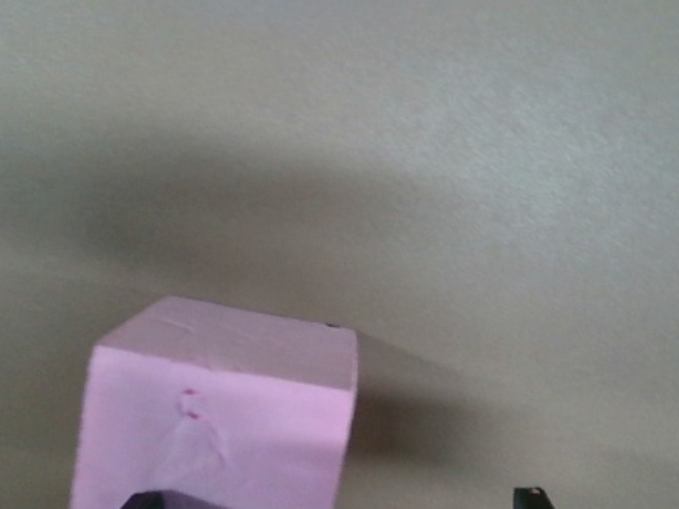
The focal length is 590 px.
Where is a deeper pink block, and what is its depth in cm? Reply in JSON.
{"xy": [217, 408], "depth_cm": 13.8}
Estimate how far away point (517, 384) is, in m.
0.198
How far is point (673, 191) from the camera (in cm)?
18.7
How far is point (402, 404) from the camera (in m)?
0.199
